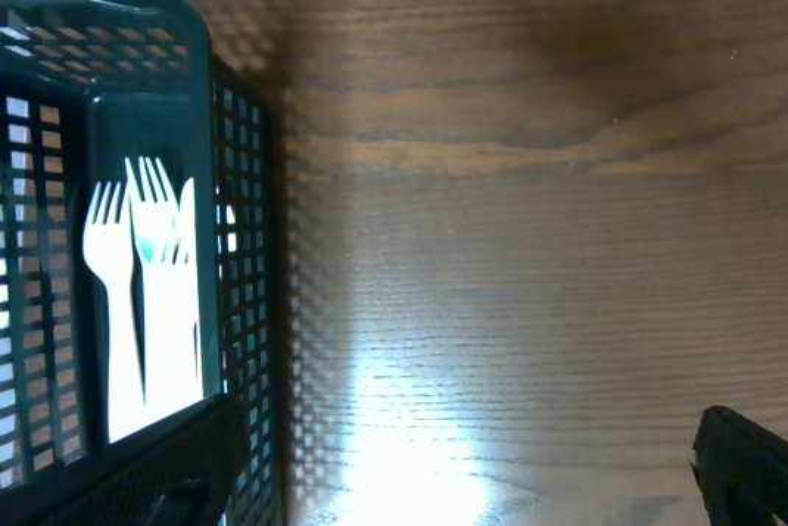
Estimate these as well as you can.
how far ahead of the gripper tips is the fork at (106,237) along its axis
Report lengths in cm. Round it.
16 cm
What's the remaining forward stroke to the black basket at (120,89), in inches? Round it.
7 in
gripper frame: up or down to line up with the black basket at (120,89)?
up
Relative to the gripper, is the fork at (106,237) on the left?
yes
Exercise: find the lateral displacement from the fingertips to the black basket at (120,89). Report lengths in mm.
left by 183 mm
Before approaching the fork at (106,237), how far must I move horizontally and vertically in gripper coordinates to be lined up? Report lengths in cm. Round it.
left by 19 cm, then down by 2 cm
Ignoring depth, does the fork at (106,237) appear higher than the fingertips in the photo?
yes
